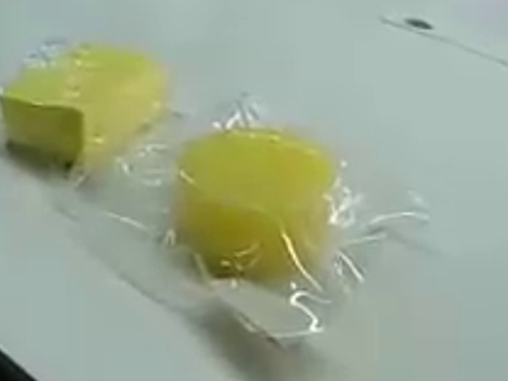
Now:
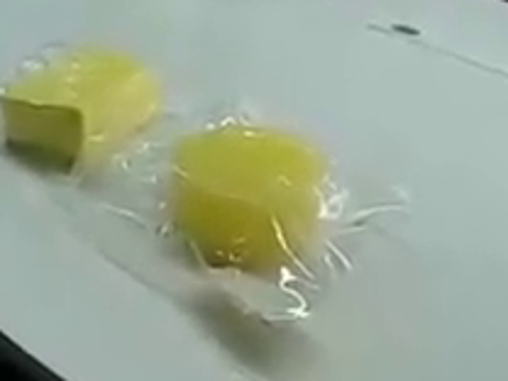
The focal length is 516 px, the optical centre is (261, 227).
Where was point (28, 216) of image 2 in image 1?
[27, 222]
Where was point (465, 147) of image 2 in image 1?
[480, 147]
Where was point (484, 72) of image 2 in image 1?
[499, 67]
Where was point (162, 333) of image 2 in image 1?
[164, 348]
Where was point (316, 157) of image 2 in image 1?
[326, 161]
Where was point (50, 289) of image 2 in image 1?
[48, 300]
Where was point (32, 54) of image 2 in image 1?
[36, 51]
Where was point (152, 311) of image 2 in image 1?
[154, 324]
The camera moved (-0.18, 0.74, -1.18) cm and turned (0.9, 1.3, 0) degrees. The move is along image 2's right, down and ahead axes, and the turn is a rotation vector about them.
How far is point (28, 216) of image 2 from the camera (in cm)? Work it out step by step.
Same point in image 1: (27, 222)
Lens distortion: too large to triangulate
Depth by eye ≈ 26.2 cm
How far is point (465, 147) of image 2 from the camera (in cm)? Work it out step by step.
Same point in image 1: (480, 147)
Lens distortion: too large to triangulate
Depth by eye ≈ 38.0 cm
